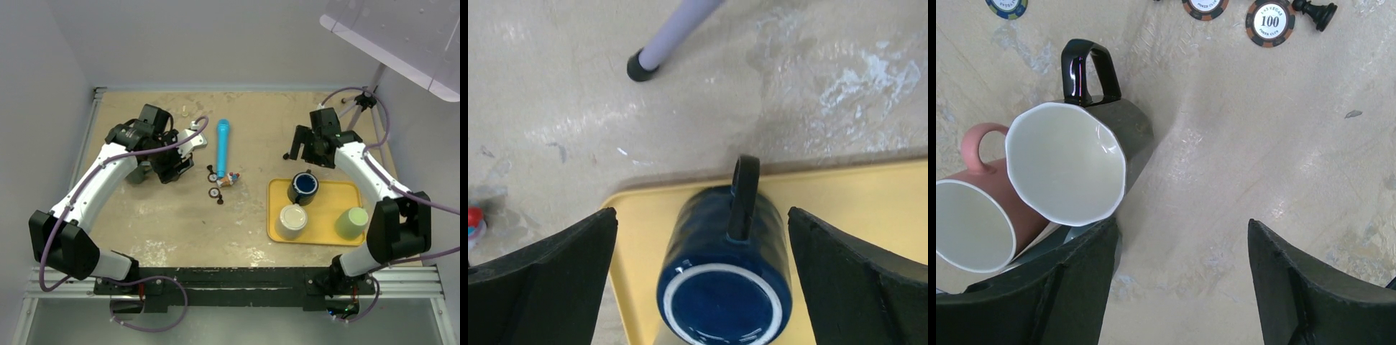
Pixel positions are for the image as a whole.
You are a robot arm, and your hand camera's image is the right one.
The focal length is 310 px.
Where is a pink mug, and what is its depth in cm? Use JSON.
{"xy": [968, 216], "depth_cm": 25.5}
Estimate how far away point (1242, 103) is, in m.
0.279
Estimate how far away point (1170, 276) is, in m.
0.356
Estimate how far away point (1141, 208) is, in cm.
32.9
